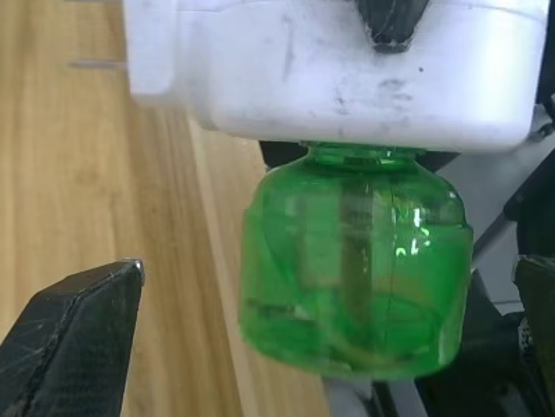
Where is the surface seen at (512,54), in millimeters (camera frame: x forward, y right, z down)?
(74, 32, -21)

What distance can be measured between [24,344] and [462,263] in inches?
2.77

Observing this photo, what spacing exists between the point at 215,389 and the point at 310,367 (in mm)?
181

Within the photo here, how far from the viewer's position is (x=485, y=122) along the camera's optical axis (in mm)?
74

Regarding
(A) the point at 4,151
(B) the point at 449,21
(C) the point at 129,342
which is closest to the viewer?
(B) the point at 449,21

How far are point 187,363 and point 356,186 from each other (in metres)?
0.200

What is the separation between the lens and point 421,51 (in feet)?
0.238

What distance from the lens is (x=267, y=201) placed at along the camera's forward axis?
0.094 m

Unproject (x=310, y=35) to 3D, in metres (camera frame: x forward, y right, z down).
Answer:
(0.074, 0.004, -0.023)

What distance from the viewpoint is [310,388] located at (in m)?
0.282

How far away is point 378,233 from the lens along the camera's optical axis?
86mm

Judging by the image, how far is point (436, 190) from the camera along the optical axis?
0.093 metres

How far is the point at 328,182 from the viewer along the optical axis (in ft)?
0.292

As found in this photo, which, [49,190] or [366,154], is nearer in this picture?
[366,154]

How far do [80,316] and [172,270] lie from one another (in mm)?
223

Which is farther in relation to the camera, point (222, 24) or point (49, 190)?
point (49, 190)

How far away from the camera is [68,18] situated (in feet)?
1.163

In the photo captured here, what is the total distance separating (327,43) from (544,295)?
5.5 centimetres

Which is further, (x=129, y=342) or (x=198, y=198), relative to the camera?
(x=198, y=198)

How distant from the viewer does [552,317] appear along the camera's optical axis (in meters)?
0.087

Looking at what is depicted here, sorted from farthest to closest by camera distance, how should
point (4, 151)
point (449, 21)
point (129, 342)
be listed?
point (4, 151), point (129, 342), point (449, 21)

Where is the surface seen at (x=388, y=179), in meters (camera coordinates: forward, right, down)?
(0.089, 0.018, -0.005)
